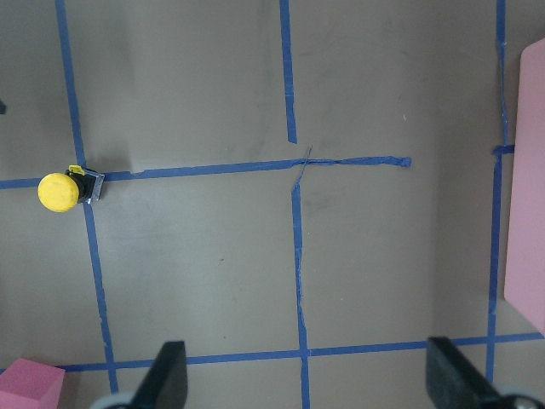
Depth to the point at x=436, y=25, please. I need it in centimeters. 42.9 centimeters
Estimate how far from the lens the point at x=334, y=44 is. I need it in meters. 0.432 meters
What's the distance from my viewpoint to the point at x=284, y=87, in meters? 0.440 meters
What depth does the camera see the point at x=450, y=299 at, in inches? 19.0 inches
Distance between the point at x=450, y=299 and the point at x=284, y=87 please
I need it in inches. 12.7 inches
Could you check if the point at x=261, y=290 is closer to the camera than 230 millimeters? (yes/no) No
